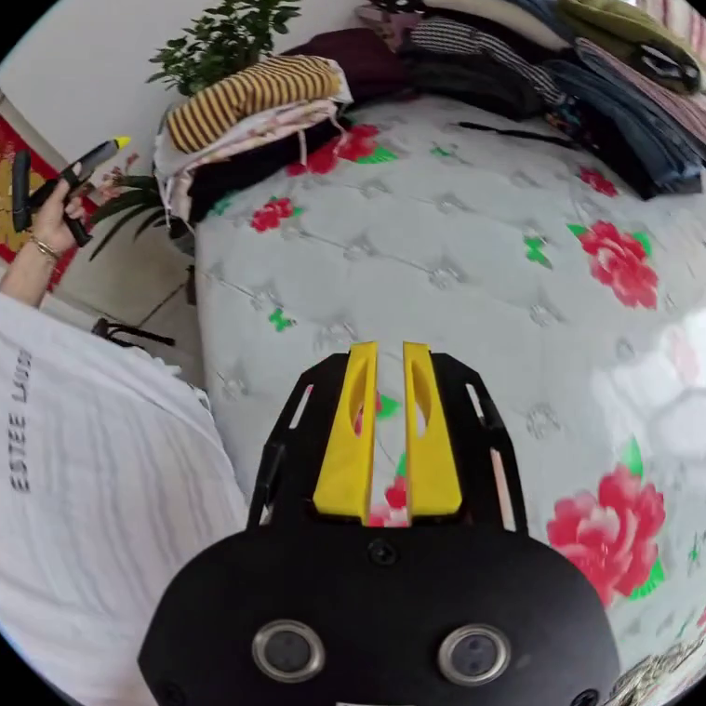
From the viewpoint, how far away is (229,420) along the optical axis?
0.390 metres

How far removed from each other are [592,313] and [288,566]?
47.0cm

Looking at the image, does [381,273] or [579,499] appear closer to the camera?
[579,499]

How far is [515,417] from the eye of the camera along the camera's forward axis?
28.4cm

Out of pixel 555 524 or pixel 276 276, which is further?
pixel 276 276

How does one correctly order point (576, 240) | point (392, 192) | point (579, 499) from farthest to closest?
point (392, 192)
point (576, 240)
point (579, 499)

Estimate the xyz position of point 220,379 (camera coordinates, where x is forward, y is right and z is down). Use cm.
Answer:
(42.0, -22.6, 4.5)

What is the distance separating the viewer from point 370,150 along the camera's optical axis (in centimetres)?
53.9

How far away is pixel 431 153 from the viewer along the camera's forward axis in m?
0.488

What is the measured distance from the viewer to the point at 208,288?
51.2 centimetres

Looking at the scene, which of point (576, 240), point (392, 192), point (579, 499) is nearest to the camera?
point (579, 499)

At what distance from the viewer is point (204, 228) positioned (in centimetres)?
60.5

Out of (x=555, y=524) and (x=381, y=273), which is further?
(x=381, y=273)

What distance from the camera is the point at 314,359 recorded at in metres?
0.384

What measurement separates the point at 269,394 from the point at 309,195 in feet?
1.445

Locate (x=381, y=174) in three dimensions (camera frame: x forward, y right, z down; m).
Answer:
(0.497, 0.056, -0.391)

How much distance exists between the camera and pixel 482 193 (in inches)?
16.56

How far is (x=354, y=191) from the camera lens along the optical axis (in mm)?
498

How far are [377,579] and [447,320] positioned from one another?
0.348m

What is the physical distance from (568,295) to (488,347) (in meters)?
0.174

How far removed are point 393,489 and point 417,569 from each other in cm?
28.8

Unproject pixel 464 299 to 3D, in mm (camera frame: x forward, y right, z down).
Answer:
(353, 160, -77)

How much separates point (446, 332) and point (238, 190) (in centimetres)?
67.0
